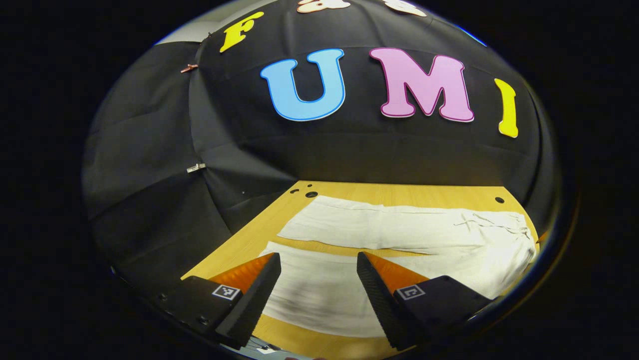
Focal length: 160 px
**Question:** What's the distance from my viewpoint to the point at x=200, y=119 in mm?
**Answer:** 631 mm

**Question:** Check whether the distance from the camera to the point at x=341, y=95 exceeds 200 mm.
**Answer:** Yes

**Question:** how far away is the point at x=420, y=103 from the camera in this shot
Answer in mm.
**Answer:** 387 mm

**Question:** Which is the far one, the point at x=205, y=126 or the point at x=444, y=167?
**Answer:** The point at x=205, y=126

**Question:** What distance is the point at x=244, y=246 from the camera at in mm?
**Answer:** 393 mm

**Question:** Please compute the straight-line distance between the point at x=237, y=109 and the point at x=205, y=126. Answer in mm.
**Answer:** 237 mm

